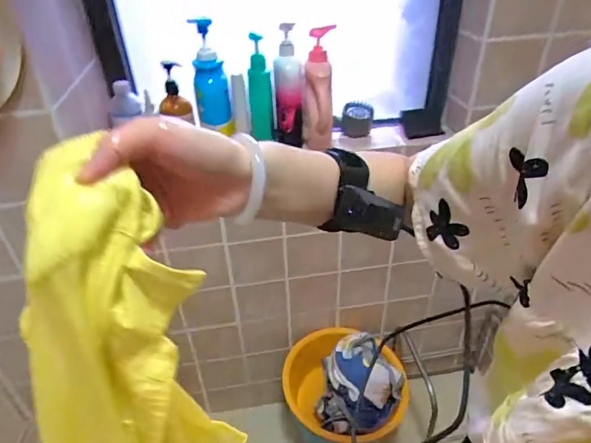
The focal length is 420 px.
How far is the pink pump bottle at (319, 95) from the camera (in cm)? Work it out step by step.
Endpoints: (321, 26), (317, 150)
Real span ≈ 27.2 cm
Apparent span = √((321 - 317)² + (150 - 26)²) = 124 px
Depth = focal length × real span / apparent span = 420 × 27.2 / 124 = 92.1 cm
